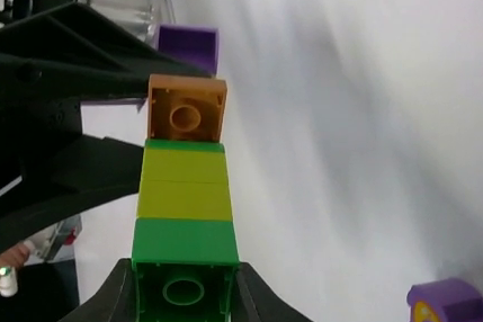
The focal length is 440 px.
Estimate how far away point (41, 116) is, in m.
0.229
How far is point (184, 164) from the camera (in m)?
0.171
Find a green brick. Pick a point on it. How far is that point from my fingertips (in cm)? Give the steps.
Where the fingertips would meet: at (185, 273), depth ≈ 14.9 cm
Green brick: at (184, 259), depth ≈ 13.5 cm
Forward = object depth − fingertip depth = 13.5 − 14.9 = -1.4 cm
Right of the fingertips ≈ 0.0 cm
Down from the fingertips ≈ -0.6 cm
Distance = √(forward² + right² + down²) = √((-1.4)² + 0.0² + (-0.6)²) = 1.5 cm
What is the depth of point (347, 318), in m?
0.275
